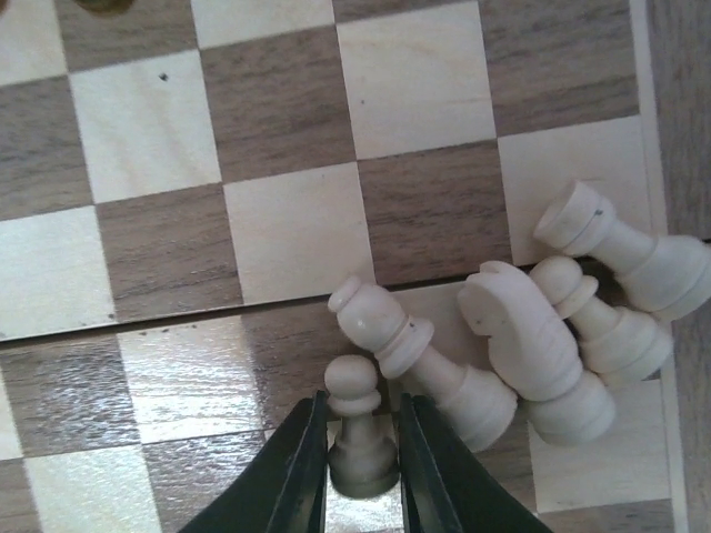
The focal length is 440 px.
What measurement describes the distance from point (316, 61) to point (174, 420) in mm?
89

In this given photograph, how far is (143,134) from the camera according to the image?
0.097 meters

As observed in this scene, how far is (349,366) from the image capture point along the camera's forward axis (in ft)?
0.301

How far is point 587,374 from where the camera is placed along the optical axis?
85 millimetres

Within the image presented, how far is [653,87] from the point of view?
0.300ft

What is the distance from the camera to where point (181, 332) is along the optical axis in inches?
3.99

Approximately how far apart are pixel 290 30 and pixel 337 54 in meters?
0.011

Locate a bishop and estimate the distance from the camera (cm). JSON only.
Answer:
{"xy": [428, 361], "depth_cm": 8.7}

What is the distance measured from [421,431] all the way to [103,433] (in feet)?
0.262

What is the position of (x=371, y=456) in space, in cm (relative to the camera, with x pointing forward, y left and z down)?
(8.9, -0.4, 3.9)

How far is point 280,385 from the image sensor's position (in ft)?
0.333

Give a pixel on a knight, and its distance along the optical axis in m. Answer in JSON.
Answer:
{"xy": [531, 333], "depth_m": 0.083}

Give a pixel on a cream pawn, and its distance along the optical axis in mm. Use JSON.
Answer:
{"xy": [354, 391], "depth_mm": 91}

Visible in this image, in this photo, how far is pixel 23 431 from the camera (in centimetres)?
10.6

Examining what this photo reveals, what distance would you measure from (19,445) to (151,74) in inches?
3.75

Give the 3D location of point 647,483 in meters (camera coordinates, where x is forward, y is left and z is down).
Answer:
(0.100, -0.069, 0.050)

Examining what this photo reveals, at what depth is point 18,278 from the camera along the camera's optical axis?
102 millimetres
